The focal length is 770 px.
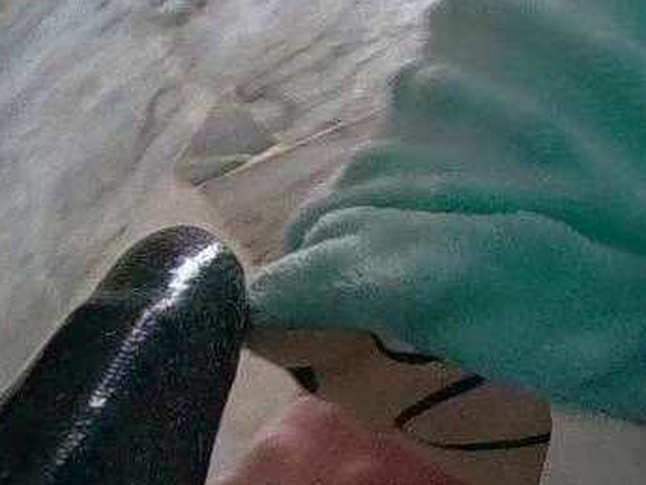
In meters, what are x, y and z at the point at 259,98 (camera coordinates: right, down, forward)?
(-0.067, -0.156, 0.844)

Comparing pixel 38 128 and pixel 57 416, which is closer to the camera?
pixel 57 416

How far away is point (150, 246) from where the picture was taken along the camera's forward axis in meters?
0.099

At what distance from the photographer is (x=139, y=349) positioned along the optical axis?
7.4cm

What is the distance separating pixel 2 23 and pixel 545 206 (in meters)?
0.969

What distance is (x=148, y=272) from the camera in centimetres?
9.2

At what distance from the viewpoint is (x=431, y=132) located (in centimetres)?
11.7

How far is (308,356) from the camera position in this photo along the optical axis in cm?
11.4

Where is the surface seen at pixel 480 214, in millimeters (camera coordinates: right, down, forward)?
(20, -3, 95)

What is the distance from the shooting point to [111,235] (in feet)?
2.374

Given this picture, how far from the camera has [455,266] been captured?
9.0cm

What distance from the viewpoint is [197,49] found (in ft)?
2.952

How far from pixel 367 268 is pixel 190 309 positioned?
2.4cm

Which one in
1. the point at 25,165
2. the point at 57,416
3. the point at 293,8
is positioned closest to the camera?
the point at 57,416

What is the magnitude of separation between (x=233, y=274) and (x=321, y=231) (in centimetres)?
2.1

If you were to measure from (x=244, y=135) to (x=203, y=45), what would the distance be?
0.164 metres

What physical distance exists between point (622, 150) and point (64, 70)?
871mm

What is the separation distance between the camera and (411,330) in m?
0.092

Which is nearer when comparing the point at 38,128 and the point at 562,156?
the point at 562,156

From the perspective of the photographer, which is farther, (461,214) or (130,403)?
(461,214)

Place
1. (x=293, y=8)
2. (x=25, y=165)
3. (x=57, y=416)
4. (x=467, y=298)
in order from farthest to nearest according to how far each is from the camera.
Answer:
(x=293, y=8)
(x=25, y=165)
(x=467, y=298)
(x=57, y=416)

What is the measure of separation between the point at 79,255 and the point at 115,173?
105mm

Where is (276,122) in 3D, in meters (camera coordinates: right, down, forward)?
(-0.047, -0.125, 0.816)
